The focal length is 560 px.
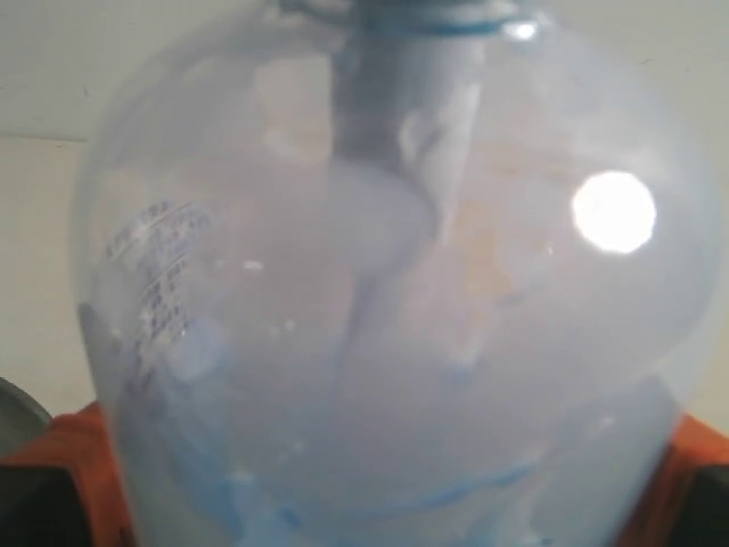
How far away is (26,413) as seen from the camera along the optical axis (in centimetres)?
23.7

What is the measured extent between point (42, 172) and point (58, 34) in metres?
0.11

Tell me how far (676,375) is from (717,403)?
2.3 cm

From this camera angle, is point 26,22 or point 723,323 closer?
point 723,323

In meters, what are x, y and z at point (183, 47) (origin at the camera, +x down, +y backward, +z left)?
(-0.158, -0.438, 0.138)

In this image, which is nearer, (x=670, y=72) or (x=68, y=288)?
(x=68, y=288)

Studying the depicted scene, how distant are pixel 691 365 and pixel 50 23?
493 mm

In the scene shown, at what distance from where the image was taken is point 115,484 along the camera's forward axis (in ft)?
0.24

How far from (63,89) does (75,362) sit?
283 mm

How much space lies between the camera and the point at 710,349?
30.8cm

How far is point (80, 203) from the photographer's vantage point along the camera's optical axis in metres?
0.40

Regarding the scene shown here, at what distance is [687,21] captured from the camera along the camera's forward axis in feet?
1.35

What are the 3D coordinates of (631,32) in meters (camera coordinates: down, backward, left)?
(-0.162, -0.419, -0.199)

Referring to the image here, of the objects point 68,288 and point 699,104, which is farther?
point 699,104

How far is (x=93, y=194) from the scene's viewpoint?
1.296 ft

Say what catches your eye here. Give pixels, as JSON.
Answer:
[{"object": "blue bottle", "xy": [387, 286]}]

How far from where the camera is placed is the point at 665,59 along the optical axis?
0.43 meters

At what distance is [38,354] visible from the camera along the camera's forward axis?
0.28 meters
